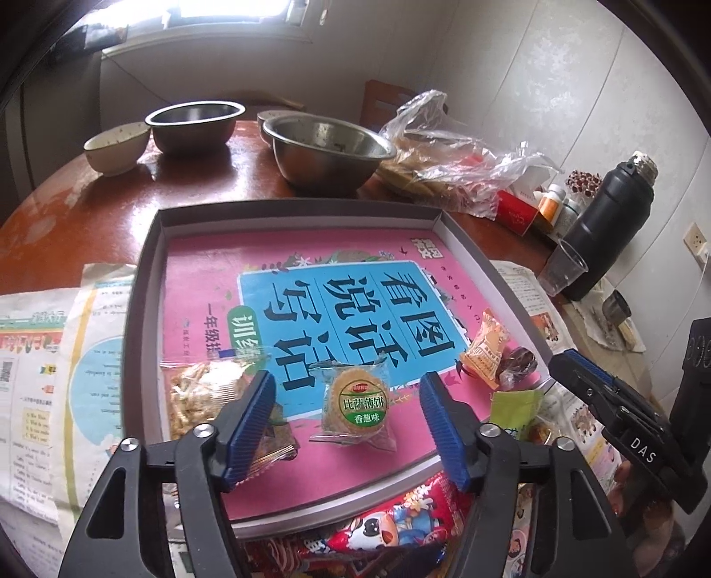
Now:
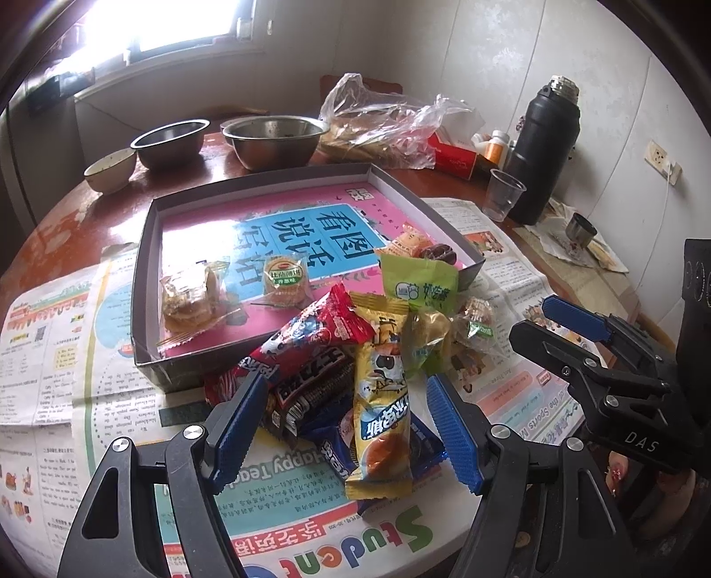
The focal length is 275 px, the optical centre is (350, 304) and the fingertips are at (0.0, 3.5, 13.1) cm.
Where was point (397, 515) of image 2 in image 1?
out of view
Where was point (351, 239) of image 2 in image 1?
[425, 324]
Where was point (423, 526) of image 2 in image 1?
out of view
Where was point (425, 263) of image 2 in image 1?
[525, 398]
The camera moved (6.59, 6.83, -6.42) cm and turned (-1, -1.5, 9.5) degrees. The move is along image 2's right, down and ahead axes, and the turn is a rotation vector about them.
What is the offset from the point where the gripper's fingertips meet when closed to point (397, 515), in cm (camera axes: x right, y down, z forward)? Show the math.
Match in image 1: out of view, so can't triangulate
Estimated depth ≈ 13.0 cm
Right of the camera ≈ 2.9 cm
Down from the camera ≈ 12.9 cm
From the fingertips = (right, down, depth) - fingertips = (2.9, 12.9, 13.0) - (0.0, 3.5, 13.1) = (2.9, 9.4, -0.1) cm
Between the fingers? no
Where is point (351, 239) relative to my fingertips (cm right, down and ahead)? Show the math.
Match in image 1: (425, 324)
Lens distortion: small
With the camera's turn undone = (425, 324) rotated by (1, 1.5, -9.5) degrees = (435, 306)
Shift in x = 435 - 351 = 84 px
Pixels from centre = 435 - 350 = 85 px
Depth = (focal length * move right - pixels from centre * move ahead) / shift = (275 * 6.59 - 85 * (-6.42)) / 84 = (1812.25 - (-545.7)) / 84 = 2357.95 / 84 = 28.1 cm
Right of the camera = (x - centre x) * depth / focal length = (351 - 350) * 28.1 / 275 = 0.1 cm
Down from the camera = (y - centre y) * depth / focal length = (239 - 304) * 28.1 / 275 = -6.6 cm
From the fingertips = (right, down, depth) - fingertips = (0.1, -6.6, 28.1) - (0.0, 3.5, 13.1) = (0.1, -10.1, 15.0) cm
Between the fingers? no
